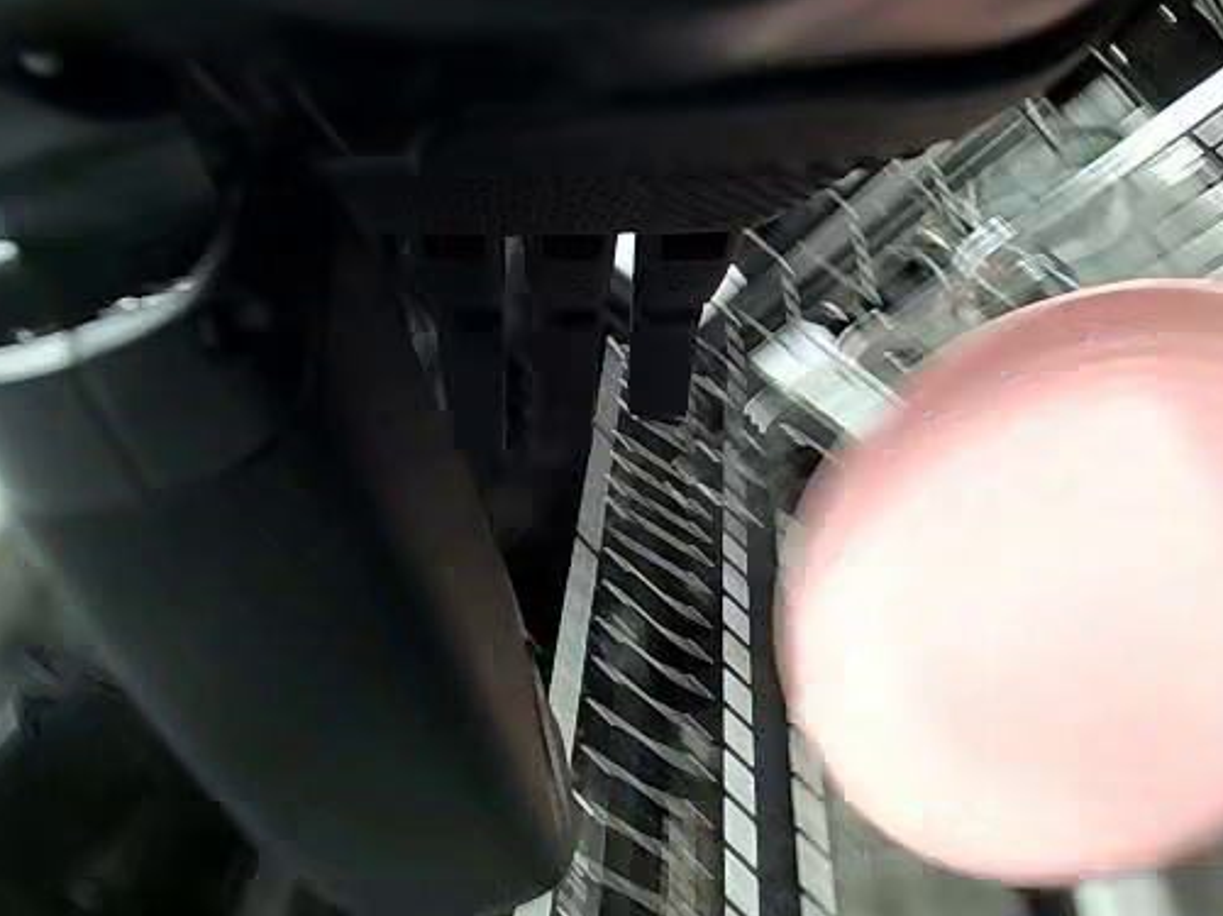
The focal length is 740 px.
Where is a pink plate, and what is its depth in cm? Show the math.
Position in the image: (1050, 633)
Edges: (1047, 304), (1047, 883)
Size in pixels = 883 - 304 = 579 px
Real size ≈ 18.5 cm
Distance from the camera = focal length * real size / size in pixels = 740 * 18.5 / 579 = 23.6 cm
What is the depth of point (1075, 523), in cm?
24.9
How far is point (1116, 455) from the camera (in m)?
0.247
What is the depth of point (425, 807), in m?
0.069
